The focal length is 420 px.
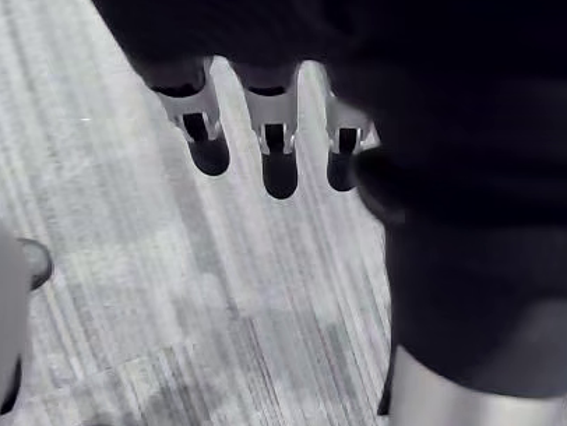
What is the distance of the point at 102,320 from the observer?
52.7 cm

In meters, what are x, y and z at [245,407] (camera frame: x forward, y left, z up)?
(0.562, 0.051, -0.263)

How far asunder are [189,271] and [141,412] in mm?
183

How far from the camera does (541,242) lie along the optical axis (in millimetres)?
89

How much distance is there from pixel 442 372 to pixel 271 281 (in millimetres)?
476

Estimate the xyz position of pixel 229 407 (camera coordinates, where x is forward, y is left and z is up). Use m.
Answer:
(0.557, 0.071, -0.260)

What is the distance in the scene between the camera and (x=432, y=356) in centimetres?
10.6

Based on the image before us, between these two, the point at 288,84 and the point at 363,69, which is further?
the point at 288,84

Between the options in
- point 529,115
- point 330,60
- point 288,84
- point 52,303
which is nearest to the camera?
point 529,115

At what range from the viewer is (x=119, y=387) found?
0.53 metres

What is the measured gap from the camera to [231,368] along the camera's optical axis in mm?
560

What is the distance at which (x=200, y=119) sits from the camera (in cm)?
15.6

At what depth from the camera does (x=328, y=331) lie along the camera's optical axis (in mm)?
592

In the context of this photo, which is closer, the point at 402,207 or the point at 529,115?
the point at 529,115

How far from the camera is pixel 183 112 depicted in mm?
151

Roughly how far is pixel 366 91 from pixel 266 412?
0.57 m

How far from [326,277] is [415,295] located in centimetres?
49.6

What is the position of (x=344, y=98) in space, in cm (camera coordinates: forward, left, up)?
(9.1, -1.3, 2.4)

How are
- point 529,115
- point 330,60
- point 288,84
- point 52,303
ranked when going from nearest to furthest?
point 529,115, point 330,60, point 288,84, point 52,303

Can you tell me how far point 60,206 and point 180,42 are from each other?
49.1cm

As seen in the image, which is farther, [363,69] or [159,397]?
[159,397]

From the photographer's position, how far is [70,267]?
0.52m

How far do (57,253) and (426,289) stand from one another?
1.679 ft
